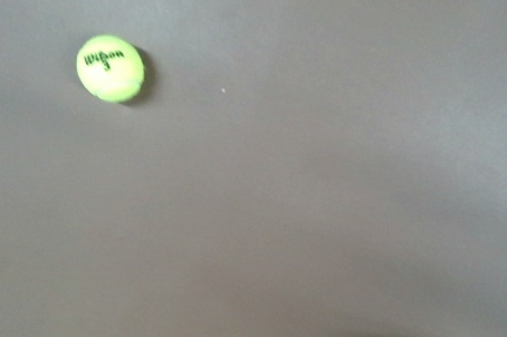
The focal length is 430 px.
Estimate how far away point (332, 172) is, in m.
0.539
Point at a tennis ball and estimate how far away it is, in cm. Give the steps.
Position in the image: (111, 68)
Edge pixels: (77, 68), (143, 68)
Size in the image = 143 - 77 = 66 px
Real size ≈ 6.8 cm
Depth = focal length · real size / size in the image = 430 · 6.8 / 66 = 44.3 cm
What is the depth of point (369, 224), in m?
0.558
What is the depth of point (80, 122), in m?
0.523
